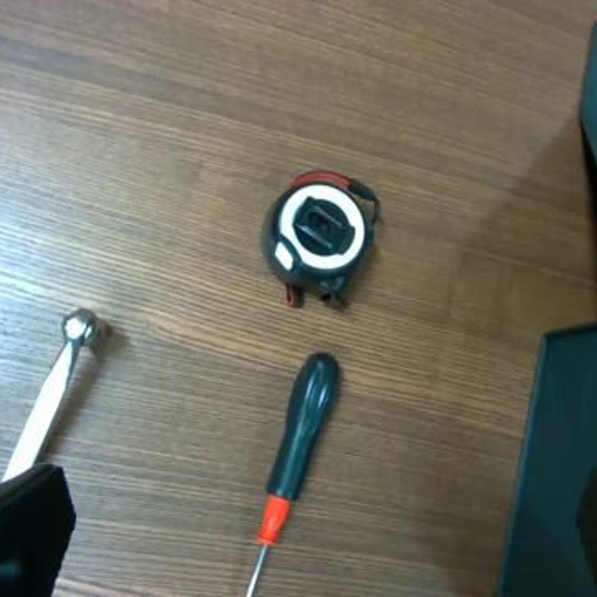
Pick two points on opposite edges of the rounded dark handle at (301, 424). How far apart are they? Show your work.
Real size ≈ 7.5 cm
Endpoints: (275, 495), (328, 356)
Size in pixels = sqrt((328 - 275)^2 + (495 - 356)^2) = 149 px
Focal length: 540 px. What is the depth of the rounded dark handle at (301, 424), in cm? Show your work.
Distance = focal length * real size / size in pixels = 540 * 7.5 / 149 = 27.2 cm
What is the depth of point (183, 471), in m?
0.28
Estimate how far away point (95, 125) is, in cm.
29.5
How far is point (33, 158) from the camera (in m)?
0.28
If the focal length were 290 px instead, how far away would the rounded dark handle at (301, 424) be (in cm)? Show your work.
Distance = focal length * real size / size in pixels = 290 * 7.5 / 149 = 14.6 cm
